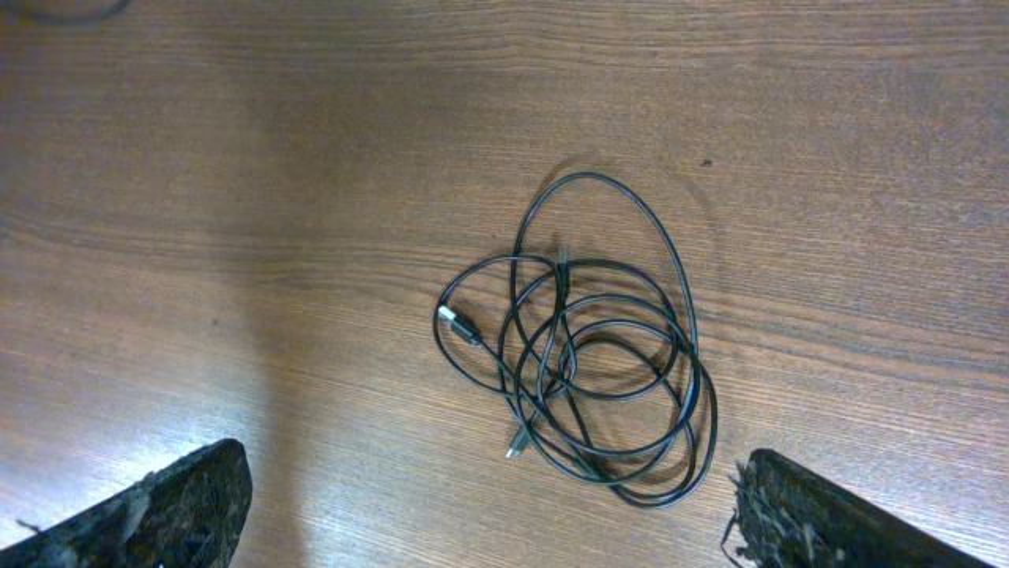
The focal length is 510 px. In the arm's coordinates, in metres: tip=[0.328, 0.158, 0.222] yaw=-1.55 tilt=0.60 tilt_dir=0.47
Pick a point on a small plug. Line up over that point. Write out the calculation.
Small plug: pixel (464, 328)
Where the gripper would land: (609, 377)
Error right in the image ≈ -0.092 m
Error up in the image ≈ 0.030 m
Image right, in the arm's axes = (cos(yaw), sin(yaw)) = (cos(-1.55), sin(-1.55)) = (0.021, -1.000)
Image up, in the arm's axes = (-sin(yaw), cos(yaw)) = (1.000, 0.021)
Move = error right · image right + error up · image up = -0.092 · (0.021, -1.000) + 0.030 · (1.000, 0.021) = (0.028, 0.093) m
Goal = tip + move = (0.328, 0.158) + (0.028, 0.093) = (0.356, 0.251) m
Distance to move = √(0.028² + 0.093²) = 0.097 m
Lined up before the move (within 0.02 m)? 0.097 ≥ 0.02, so no
